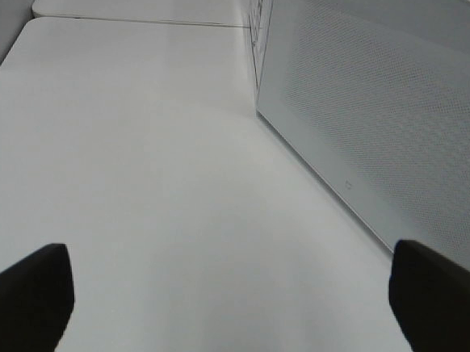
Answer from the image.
the microwave at <379, 111> left/right of gripper: Right
fingertip approach distance the microwave at <379, 111>: 21.5 centimetres
